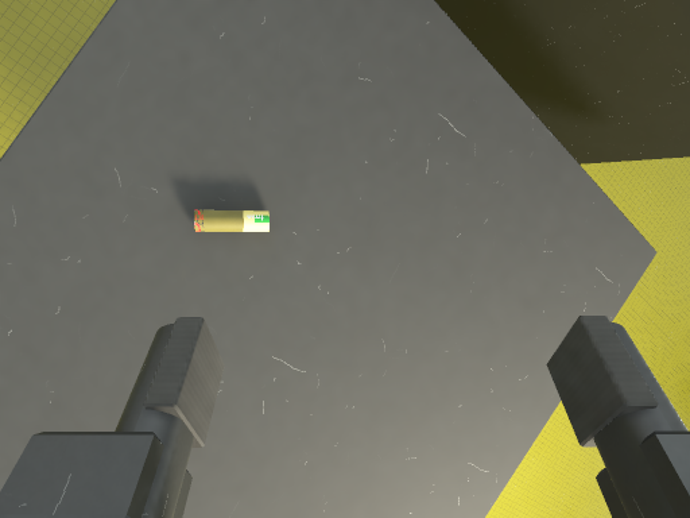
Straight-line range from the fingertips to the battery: 11.8 in.
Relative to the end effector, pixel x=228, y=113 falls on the left.
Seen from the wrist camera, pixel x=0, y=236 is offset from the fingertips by 12.2 in to the left.
